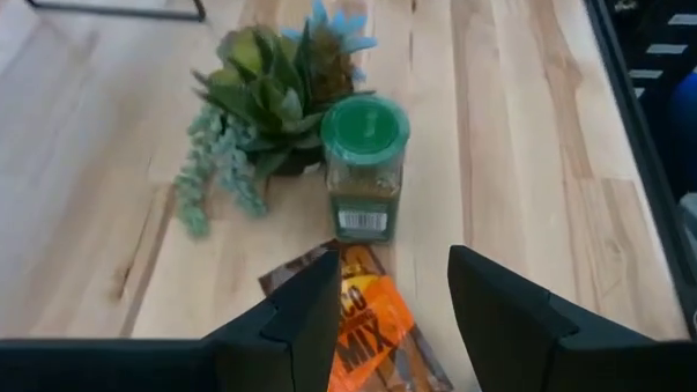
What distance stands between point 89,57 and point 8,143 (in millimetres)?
113

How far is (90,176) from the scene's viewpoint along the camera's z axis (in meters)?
0.31

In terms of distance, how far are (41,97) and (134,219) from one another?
7.03 inches

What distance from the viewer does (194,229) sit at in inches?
10.92

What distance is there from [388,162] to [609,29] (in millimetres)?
347

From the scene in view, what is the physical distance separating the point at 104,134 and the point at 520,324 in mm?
370

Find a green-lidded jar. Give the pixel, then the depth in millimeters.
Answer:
[365, 164], 179 millimeters

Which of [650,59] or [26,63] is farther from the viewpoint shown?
[650,59]

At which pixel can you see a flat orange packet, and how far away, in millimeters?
[373, 331], 227 millimeters

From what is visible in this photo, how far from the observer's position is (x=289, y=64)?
0.713ft

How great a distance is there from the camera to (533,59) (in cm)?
35.5

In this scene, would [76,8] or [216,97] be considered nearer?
[216,97]

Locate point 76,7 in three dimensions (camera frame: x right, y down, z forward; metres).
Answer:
(-0.299, -0.208, 0.421)

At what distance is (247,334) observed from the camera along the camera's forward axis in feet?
0.20

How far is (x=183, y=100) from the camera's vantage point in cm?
34.9

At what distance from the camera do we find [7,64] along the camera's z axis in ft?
1.25

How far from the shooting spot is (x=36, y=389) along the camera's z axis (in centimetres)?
3.7

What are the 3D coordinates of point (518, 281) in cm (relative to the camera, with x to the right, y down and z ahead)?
(3.7, 1.9, 8.0)

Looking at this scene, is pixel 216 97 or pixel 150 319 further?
pixel 150 319
